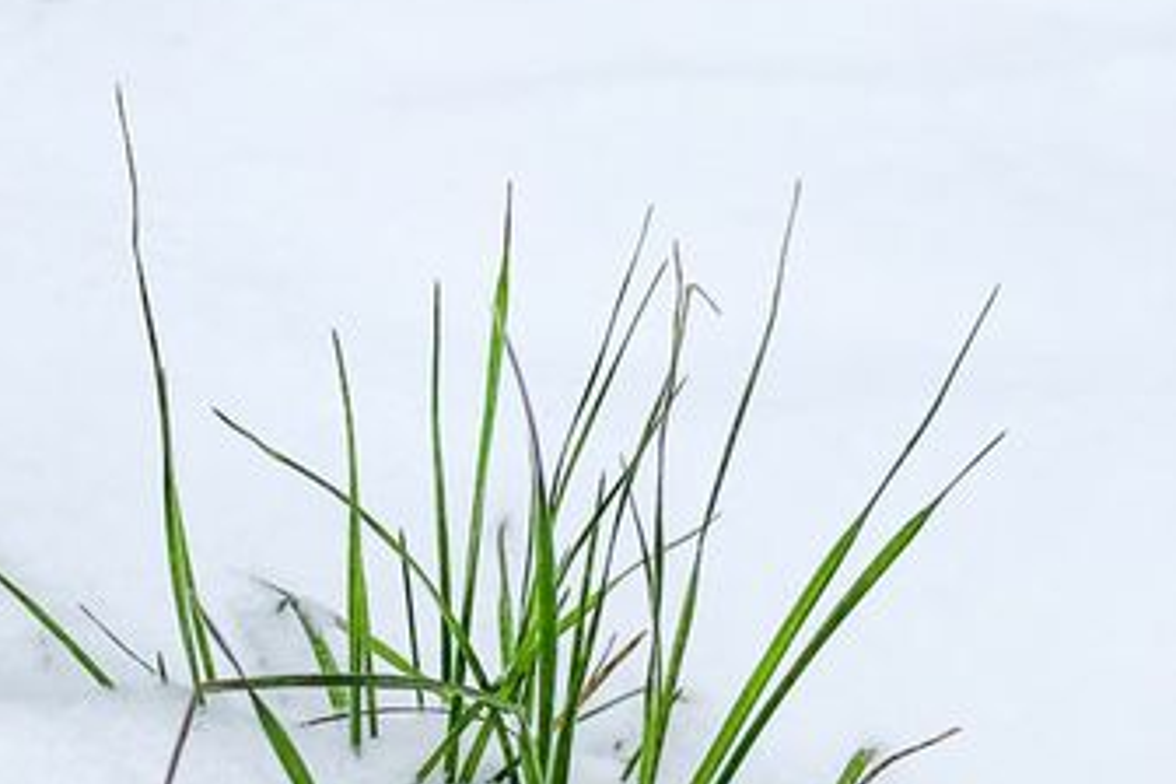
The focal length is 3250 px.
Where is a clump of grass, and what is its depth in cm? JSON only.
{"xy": [516, 589], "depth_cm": 69.9}
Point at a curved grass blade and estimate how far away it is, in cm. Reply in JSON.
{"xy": [173, 495], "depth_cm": 59.3}
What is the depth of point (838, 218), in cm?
85.5
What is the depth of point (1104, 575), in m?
0.710
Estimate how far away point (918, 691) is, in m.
0.680
